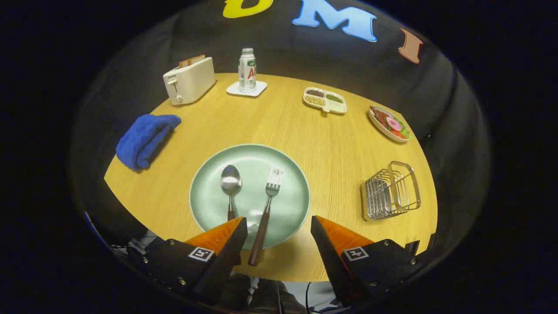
What's the straight distance from the white toaster near (x=189, y=80) over to the point at (x=209, y=109)? Answer in a sentence.
Answer:
A straight line from the white toaster near (x=189, y=80) to the point at (x=209, y=109) would be 142 millimetres long.
Report the depth value at the spoon near (x=230, y=181). Answer in a sentence.
Answer:
The spoon near (x=230, y=181) lies at roughly 244 millimetres from the camera.
From the camera, how far is the point at (x=175, y=176)? Answer in a sentence.
Answer:
Relative to the camera, the point at (x=175, y=176) sits at a depth of 251 millimetres.
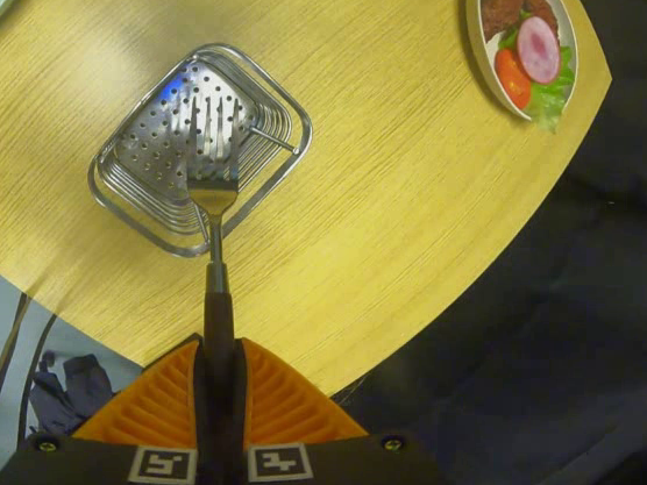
What's the straight distance from the point at (x=51, y=175) over to the point at (x=360, y=271)? Answer in a sentence.
Answer:
A straight line from the point at (x=51, y=175) to the point at (x=360, y=271) would be 289 millimetres long.
Report the depth value at the point at (x=464, y=106). Answer in a sentence.
Answer:
The point at (x=464, y=106) lies at roughly 333 millimetres from the camera.
From the camera, how far is the point at (x=367, y=220)? Answer in a sentence.
Answer:
Relative to the camera, the point at (x=367, y=220) sits at a depth of 345 millimetres.
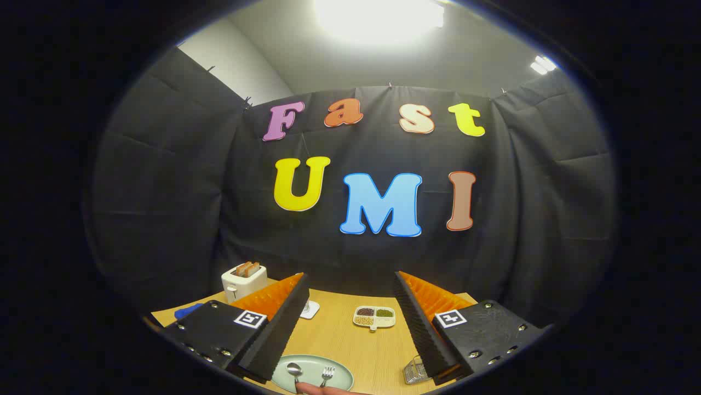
What's the straight distance from the white toaster near (x=244, y=281) over to the white divided tray near (x=374, y=317)? Answer in a sentence.
Answer:
A straight line from the white toaster near (x=244, y=281) to the white divided tray near (x=374, y=317) would be 489 millimetres long.
Report the depth value at the white divided tray near (x=374, y=317). Answer in a sentence.
Answer:
The white divided tray near (x=374, y=317) lies at roughly 532 millimetres from the camera.
From the camera, how far is the point at (x=229, y=204)? Answer in a sentence.
Answer:
Relative to the camera, the point at (x=229, y=204) sits at a depth of 987 millimetres.
